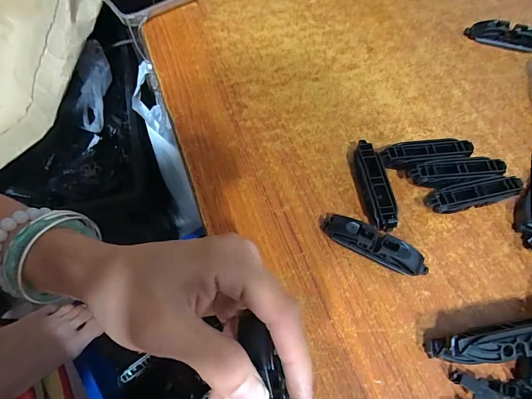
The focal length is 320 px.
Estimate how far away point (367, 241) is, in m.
0.23
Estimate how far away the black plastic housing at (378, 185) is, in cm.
26.4
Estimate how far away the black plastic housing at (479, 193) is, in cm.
26.4
